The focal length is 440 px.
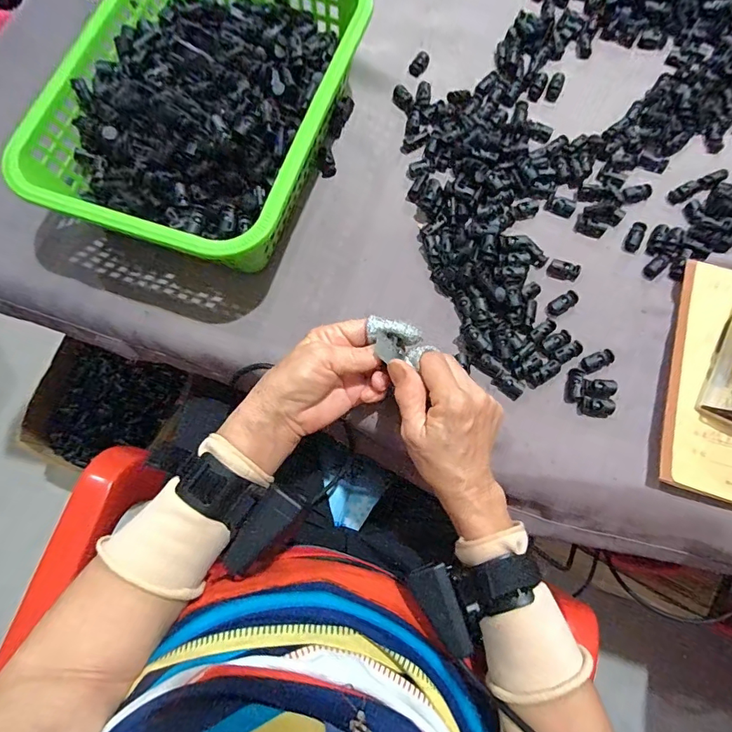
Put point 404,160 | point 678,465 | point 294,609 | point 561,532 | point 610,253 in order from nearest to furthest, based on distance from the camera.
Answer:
point 294,609 < point 678,465 < point 561,532 < point 610,253 < point 404,160

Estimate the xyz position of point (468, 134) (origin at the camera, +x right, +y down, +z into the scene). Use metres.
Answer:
(0.102, -0.219, 0.450)

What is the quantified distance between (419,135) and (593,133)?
17.4 cm

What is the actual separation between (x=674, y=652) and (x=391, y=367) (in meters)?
0.859

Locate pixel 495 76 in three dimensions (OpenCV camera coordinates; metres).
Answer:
(0.137, -0.294, 0.487)

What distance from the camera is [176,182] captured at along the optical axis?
387mm

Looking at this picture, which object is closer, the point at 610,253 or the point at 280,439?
the point at 280,439

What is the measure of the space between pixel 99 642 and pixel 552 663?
0.297 meters

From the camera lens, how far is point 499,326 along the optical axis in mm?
386

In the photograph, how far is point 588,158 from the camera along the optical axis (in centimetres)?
44.9

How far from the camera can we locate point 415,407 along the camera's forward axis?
1.061ft

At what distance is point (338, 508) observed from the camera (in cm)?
49.2

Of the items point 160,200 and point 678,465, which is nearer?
point 678,465

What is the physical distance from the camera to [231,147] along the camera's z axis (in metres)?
0.377

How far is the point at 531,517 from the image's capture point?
1.227 ft

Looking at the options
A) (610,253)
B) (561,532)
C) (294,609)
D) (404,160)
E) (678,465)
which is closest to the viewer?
(294,609)

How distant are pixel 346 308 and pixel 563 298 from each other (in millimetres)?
198

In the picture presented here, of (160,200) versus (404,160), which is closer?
(160,200)

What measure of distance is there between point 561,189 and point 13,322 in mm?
1036

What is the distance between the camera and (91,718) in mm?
246

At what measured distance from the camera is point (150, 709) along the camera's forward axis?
9.35 inches

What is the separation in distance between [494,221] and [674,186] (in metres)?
0.185

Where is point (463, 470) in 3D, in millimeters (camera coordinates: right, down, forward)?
(73, 78, 311)
